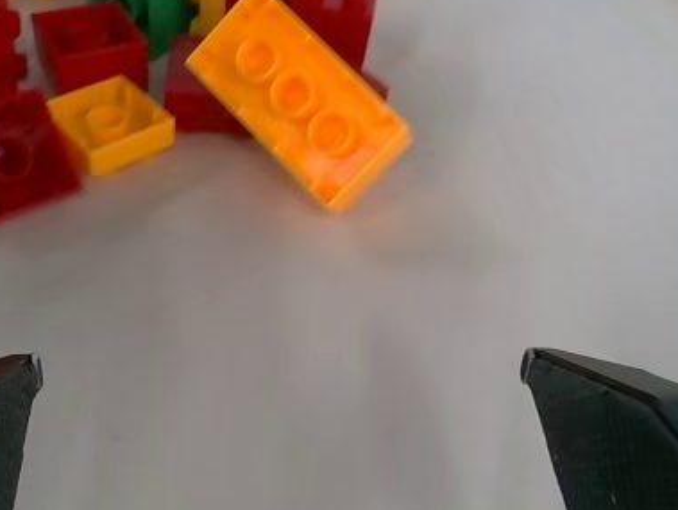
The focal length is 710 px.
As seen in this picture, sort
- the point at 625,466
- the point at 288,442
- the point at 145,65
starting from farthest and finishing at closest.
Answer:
the point at 145,65, the point at 288,442, the point at 625,466

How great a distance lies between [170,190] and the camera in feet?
0.720

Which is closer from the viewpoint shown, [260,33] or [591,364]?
[591,364]

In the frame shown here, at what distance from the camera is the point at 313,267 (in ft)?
0.685

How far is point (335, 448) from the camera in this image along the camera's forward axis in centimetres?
16.7

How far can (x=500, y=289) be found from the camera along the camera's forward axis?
217 mm

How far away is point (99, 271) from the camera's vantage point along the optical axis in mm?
191

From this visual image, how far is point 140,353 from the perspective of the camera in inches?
6.83

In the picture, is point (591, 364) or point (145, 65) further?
point (145, 65)

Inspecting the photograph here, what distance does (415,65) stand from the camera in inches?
11.53

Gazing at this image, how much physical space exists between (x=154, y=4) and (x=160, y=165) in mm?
60

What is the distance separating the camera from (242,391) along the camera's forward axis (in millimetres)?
173

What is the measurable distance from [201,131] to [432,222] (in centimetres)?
8.2

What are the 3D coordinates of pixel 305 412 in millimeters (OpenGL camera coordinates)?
(-9, -39, -172)

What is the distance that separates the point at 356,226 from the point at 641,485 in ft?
0.505

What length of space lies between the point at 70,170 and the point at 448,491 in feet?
0.440

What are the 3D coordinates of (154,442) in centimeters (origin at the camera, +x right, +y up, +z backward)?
(-4.3, -4.4, -15.7)

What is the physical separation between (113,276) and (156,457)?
0.058m

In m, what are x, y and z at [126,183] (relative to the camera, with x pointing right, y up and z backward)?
(-0.067, 0.022, -0.218)

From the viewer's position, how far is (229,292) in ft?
0.639

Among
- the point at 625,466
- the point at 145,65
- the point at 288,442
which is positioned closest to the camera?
the point at 625,466

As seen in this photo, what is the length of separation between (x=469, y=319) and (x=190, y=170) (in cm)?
9.9

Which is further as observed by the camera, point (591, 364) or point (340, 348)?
point (340, 348)
